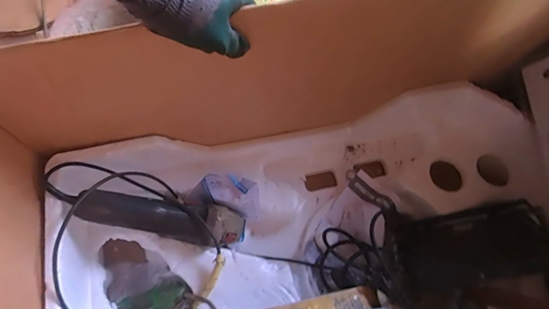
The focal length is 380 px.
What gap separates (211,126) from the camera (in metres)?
0.65

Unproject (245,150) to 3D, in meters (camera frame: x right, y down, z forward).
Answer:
(-0.054, -0.008, 0.697)

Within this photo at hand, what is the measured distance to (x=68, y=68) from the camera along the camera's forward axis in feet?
1.49

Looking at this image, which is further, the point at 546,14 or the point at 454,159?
the point at 454,159

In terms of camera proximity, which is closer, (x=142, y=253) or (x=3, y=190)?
(x=3, y=190)

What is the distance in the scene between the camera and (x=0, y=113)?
1.542ft

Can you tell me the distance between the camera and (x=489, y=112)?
0.69 meters

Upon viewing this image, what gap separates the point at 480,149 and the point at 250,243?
467 millimetres

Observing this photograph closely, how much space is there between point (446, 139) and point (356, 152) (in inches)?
6.83

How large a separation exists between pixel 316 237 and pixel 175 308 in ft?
0.89

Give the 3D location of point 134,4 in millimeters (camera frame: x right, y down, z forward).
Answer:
(-140, -150, 380)

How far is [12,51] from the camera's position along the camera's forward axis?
0.42m

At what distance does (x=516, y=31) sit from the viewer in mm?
560

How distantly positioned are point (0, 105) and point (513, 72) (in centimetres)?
76.4

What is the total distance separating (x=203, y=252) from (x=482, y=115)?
1.814ft

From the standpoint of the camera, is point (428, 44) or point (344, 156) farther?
point (344, 156)

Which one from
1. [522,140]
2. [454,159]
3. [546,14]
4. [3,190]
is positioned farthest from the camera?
[454,159]

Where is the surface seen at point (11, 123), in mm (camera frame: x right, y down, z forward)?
(-342, -41, 489)

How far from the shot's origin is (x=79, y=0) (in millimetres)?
706

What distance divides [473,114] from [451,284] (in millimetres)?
311

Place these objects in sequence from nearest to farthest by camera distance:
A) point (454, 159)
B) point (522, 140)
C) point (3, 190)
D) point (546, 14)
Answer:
point (3, 190) → point (546, 14) → point (522, 140) → point (454, 159)

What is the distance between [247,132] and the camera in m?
0.68

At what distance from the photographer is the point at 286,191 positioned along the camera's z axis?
2.294 ft
